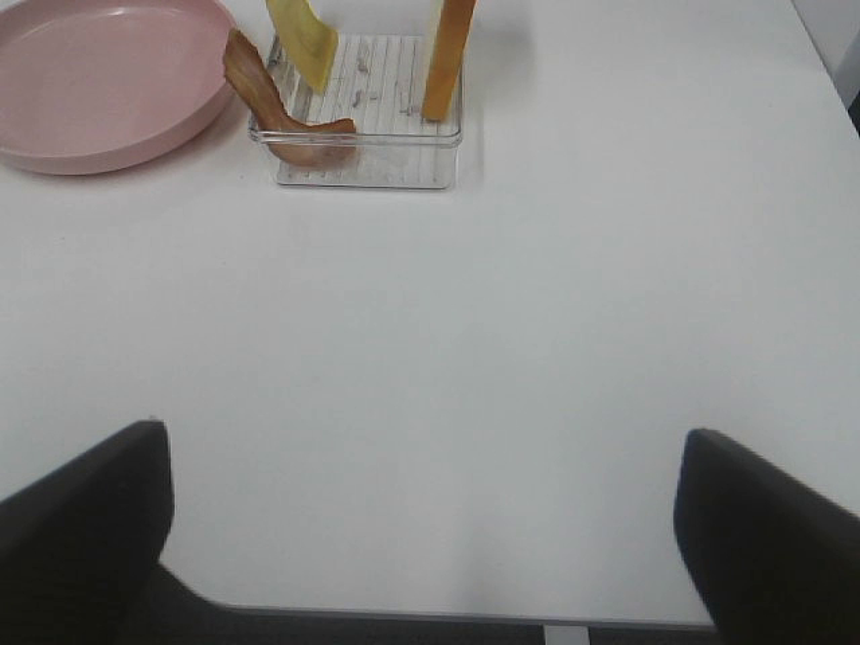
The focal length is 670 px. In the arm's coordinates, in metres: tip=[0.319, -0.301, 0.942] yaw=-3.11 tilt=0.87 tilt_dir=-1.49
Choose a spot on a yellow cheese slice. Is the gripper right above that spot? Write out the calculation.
Yellow cheese slice: pixel (309, 40)
Spot straight below the gripper: (445, 594)
Error right in the picture: about -0.095 m
Error up in the picture: about 0.376 m
Picture right, in the arm's axes = (cos(yaw), sin(yaw)) = (cos(-3.11), sin(-3.11)) = (-1.000, -0.032)
Picture up, in the arm's axes = (-sin(yaw), cos(yaw)) = (0.032, -1.000)
Move = error right * picture right + error up * picture up = -0.095 * (-1.000, -0.032) + 0.376 * (0.032, -1.000) = (0.107, -0.373) m
New position = tip + move = (0.319, -0.301) + (0.107, -0.373) = (0.426, -0.674) m
Distance to move = sqrt(0.107^2 + (-0.373)^2) = 0.388 m
Lined up (within 0.02 m)? 0.388 >= 0.02, so no
